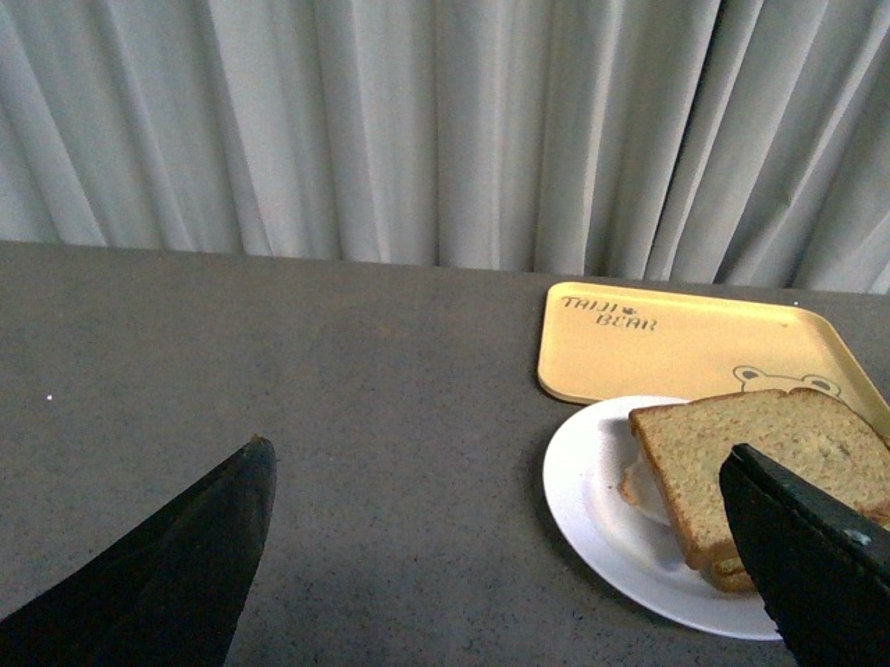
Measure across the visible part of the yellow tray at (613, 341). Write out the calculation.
Real size ≈ 30.9 cm
Edge pixels: (541, 339), (863, 371)
Apparent size = √((863 − 541)² + (371 − 339)²) = 324 px
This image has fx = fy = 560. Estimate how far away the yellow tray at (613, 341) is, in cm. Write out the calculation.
Depth = focal length × real size / apparent size = 560 × 30.9 / 324 = 53.4 cm
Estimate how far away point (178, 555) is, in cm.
7.0
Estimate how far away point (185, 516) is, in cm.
7.6
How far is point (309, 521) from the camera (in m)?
0.383
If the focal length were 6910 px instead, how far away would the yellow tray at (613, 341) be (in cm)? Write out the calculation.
Depth = focal length × real size / apparent size = 6910 × 30.9 / 324 = 659.0 cm
